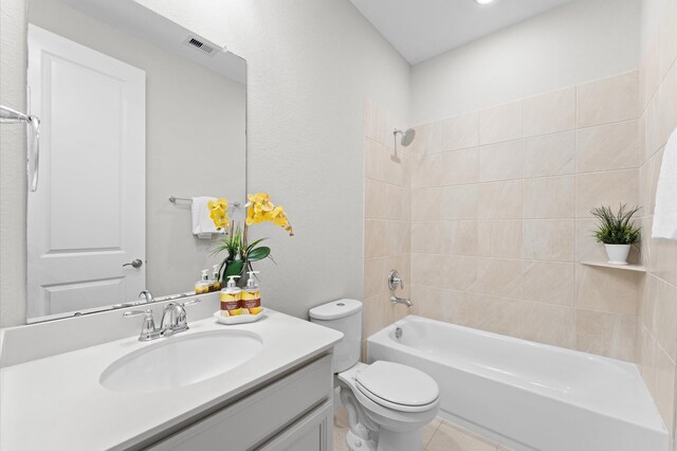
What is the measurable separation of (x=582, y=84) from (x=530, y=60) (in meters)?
0.38

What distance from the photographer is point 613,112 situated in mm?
1752

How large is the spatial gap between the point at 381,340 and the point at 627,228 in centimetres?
161

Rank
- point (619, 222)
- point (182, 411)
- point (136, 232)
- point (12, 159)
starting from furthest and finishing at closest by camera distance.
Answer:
point (619, 222), point (136, 232), point (12, 159), point (182, 411)

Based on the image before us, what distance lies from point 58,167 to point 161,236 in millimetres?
347

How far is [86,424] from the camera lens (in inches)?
20.5

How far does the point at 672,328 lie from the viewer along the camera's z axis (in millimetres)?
1102

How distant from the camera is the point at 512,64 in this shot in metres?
2.11

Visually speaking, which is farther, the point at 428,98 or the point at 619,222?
the point at 428,98

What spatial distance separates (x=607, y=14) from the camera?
1.78 metres

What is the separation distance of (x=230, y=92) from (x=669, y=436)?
2.24 meters

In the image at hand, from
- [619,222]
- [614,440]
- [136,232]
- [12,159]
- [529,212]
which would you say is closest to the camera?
[12,159]

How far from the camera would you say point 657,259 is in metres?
1.30

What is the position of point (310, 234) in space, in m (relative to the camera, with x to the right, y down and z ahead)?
(-0.16, 0.05, 1.64)

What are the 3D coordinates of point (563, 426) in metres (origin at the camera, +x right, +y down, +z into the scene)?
(1.07, 0.96, 1.38)

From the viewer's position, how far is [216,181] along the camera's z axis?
3.97ft

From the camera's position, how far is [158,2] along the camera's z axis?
1025 millimetres

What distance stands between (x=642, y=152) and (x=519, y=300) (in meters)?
1.11

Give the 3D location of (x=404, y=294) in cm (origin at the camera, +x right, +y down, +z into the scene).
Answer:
(57, 60, 249)

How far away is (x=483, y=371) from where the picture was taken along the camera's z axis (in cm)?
169

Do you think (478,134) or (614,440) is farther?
(478,134)

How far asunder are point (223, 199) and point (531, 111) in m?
2.11

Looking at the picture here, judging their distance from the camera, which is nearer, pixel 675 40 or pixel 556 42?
pixel 675 40
